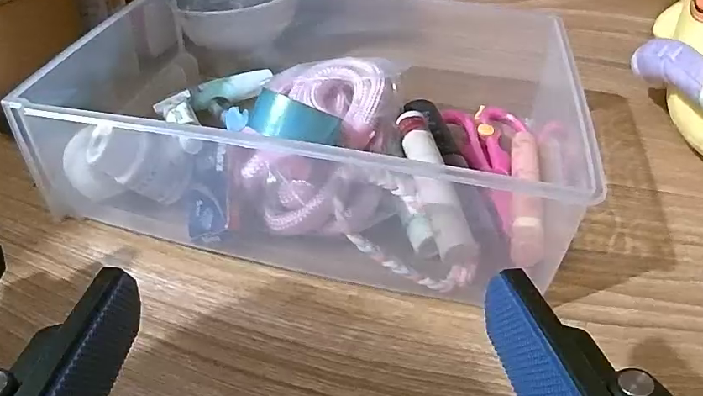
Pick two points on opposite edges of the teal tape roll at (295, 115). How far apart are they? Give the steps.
Real span ~ 4.2 cm
Opposite edges: (251, 106), (340, 139)
Span in the image = sqrt((340 - 251)**2 + (139 - 106)**2) = 95 px
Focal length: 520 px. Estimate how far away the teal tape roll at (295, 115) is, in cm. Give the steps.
Depth = focal length * real span / span in the image = 520 * 4.2 / 95 = 23.0 cm
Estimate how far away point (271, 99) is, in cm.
22.5
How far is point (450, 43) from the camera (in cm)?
29.9
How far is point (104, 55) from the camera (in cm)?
28.1
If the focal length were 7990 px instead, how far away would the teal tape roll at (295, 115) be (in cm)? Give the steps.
Depth = focal length * real span / span in the image = 7990 * 4.2 / 95 = 353.2 cm
